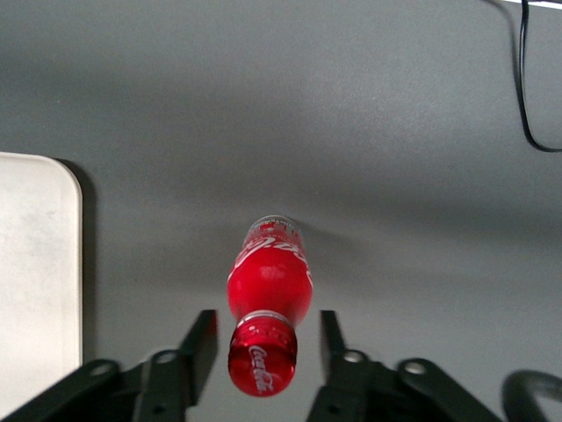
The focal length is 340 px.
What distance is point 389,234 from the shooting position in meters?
0.311

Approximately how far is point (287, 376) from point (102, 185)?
0.247 m

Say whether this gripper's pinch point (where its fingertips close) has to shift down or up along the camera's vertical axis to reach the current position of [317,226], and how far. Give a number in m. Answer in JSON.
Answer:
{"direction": "up", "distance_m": 0.040}

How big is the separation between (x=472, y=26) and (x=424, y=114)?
8.2 cm

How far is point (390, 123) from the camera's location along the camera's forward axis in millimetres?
295

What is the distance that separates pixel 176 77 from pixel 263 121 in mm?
81

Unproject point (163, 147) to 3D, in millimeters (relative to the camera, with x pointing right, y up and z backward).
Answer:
(-105, 55, -292)

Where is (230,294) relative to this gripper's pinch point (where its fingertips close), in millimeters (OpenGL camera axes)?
(-20, 8, -27)

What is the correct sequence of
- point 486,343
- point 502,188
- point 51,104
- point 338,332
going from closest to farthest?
point 338,332, point 51,104, point 502,188, point 486,343

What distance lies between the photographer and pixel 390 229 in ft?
1.018

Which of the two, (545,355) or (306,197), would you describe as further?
(545,355)

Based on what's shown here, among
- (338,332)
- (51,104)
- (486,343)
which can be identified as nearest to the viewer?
(338,332)

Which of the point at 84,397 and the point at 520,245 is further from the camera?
the point at 520,245

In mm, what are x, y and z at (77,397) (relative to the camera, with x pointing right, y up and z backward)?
(-56, -51, -91)

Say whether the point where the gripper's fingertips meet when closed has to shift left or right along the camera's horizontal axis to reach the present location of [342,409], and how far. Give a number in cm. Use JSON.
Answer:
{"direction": "right", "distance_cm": 2.3}

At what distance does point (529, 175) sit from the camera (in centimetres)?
30.7

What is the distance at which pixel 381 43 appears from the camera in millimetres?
284

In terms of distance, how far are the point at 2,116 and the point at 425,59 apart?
0.362 m

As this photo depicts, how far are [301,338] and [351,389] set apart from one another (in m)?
0.248

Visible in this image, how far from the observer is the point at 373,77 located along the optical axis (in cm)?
28.9

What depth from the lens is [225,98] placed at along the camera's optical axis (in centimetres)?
28.7

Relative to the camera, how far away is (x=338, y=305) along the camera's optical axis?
0.320 meters

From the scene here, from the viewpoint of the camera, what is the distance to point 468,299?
1.063ft

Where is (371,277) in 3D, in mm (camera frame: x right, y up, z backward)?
(81, -62, -317)

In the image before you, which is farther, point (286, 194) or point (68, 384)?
point (286, 194)

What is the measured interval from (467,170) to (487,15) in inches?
5.17

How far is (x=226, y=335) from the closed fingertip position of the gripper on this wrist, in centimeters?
18.4
